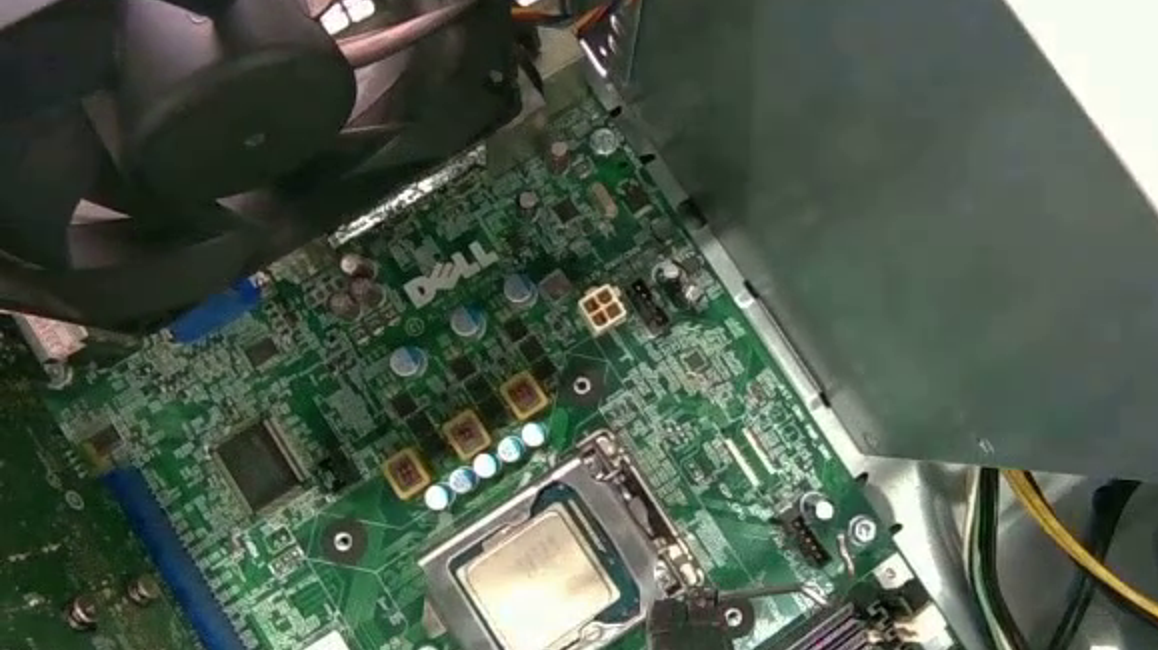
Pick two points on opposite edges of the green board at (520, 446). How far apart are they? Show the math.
Actual span: about 15.9 cm
Endpoints: (224, 608), (746, 324)
Span in pixels = sqrt((746 - 224)^2 + (608 - 324)^2) = 594 px
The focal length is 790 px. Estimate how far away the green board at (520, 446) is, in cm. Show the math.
Distance from the camera = focal length * actual span / span in pixels = 790 * 15.9 / 594 = 21.1 cm
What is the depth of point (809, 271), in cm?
19.0
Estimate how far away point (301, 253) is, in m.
0.214
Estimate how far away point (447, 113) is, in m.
0.165
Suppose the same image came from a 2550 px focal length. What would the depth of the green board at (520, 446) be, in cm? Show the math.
Distance from the camera = focal length * actual span / span in pixels = 2550 * 15.9 / 594 = 68.3 cm
